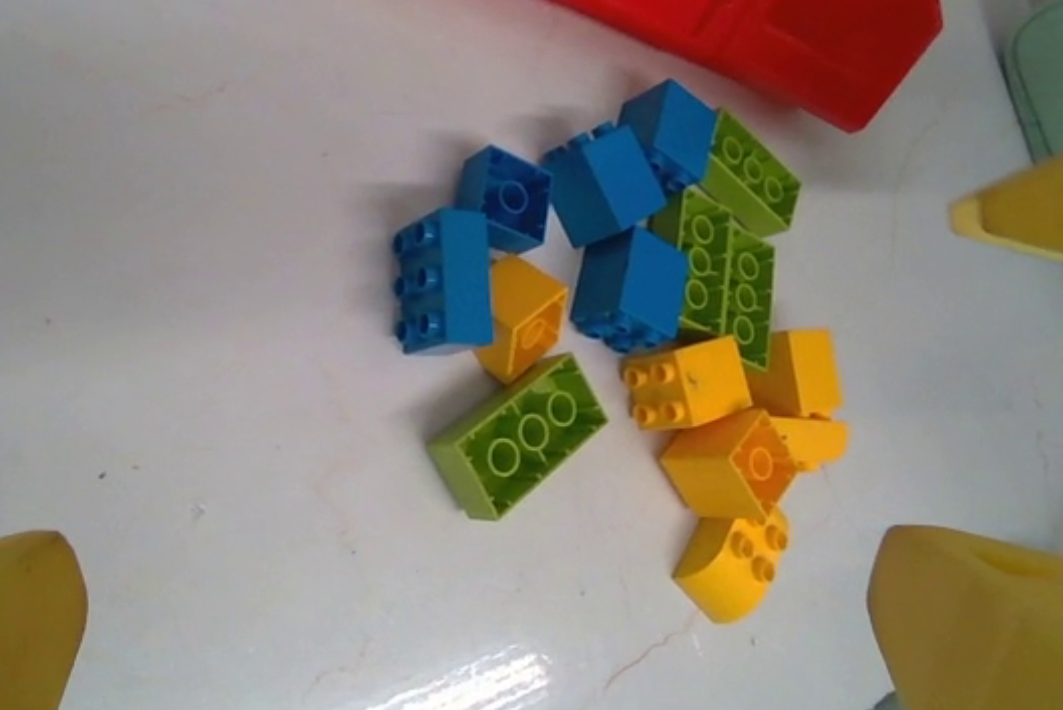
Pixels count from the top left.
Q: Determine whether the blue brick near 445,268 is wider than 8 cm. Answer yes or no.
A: No
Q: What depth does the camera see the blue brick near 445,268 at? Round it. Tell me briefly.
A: It's about 27 cm away.
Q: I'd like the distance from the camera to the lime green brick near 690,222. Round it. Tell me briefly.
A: Roughly 35 cm from the viewpoint.
